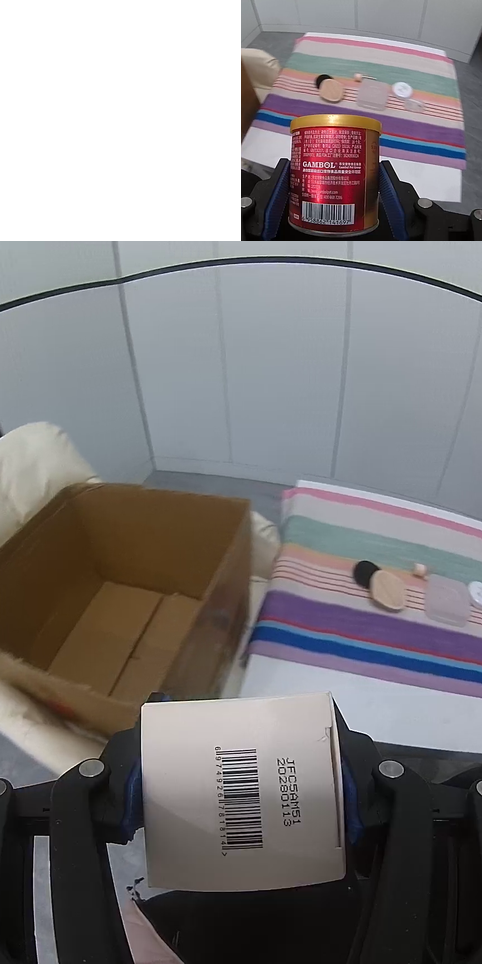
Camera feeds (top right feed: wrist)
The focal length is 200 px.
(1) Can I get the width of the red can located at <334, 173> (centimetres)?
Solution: Maybe 4.7 cm.
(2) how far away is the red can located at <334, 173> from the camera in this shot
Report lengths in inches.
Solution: Estimated at 3.6 in.
